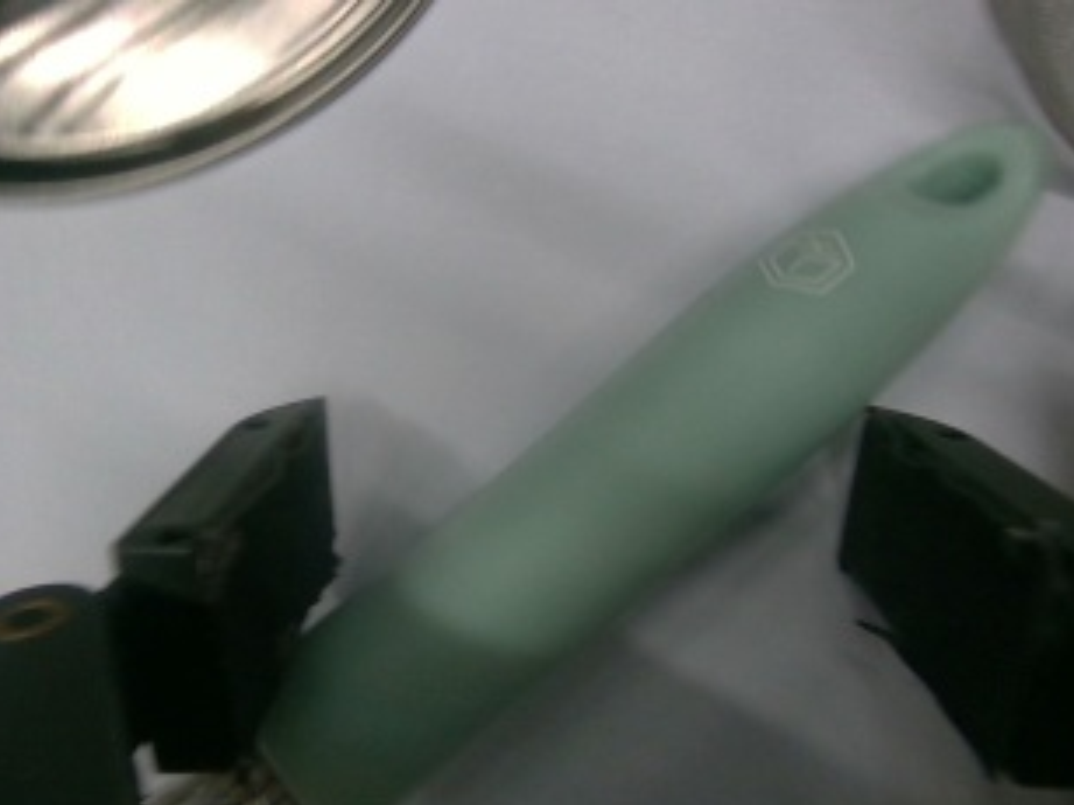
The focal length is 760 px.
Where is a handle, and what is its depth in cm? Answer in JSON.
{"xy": [676, 446], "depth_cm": 9.4}
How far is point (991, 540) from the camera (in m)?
0.07
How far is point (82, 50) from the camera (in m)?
0.14
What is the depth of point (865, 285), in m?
0.10
